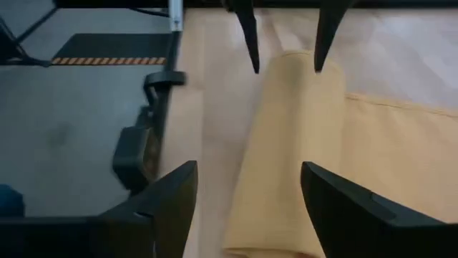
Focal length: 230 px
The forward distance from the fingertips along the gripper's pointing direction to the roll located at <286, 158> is 8.9 centimetres.
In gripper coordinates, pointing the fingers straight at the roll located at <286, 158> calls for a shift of 4.0 centimetres to the right and 4.0 centimetres down.
